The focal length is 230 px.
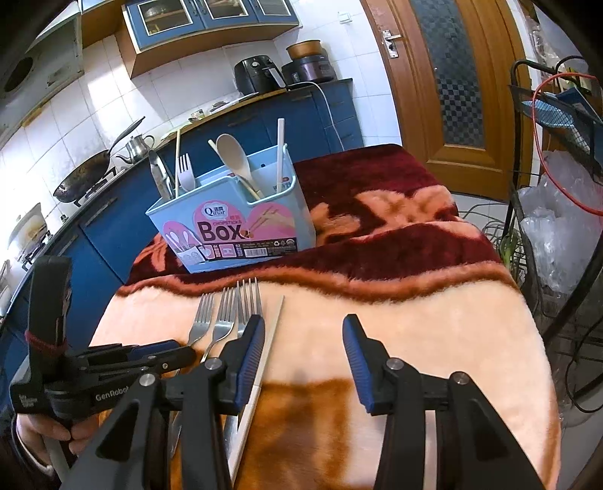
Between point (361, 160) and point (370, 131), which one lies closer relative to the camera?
point (361, 160)

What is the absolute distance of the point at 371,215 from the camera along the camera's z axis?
0.274 m

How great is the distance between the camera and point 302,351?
0.540 feet

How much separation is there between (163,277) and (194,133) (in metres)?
0.650

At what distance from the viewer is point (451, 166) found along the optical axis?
1.064 meters

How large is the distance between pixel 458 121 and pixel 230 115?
3.810 feet

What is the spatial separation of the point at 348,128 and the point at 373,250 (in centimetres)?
138.5

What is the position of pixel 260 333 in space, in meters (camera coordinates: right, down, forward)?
(-0.021, 0.036, 0.111)

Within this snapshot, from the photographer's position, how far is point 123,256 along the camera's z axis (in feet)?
2.097

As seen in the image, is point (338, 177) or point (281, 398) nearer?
point (281, 398)

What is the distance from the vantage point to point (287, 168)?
0.795 ft

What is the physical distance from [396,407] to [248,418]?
0.380 feet

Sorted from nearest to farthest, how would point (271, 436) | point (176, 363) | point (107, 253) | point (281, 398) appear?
point (271, 436) < point (281, 398) < point (176, 363) < point (107, 253)

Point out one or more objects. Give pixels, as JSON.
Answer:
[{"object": "chopstick", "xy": [260, 372]}]

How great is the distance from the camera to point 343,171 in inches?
15.26

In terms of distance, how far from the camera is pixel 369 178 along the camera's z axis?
1.102 feet

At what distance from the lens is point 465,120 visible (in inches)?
32.98

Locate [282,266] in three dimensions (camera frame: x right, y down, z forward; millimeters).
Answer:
(-21, 5, 245)
